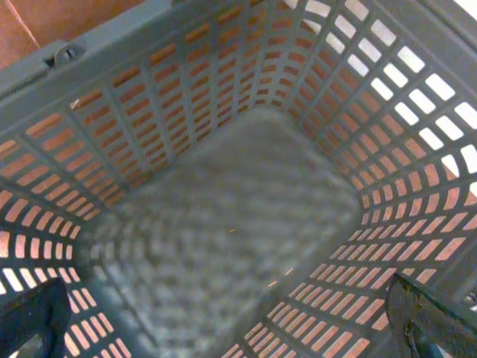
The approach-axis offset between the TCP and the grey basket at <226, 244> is 28.1 cm.
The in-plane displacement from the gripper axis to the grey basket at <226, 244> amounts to 0.6 cm to the left and 19.6 cm down.
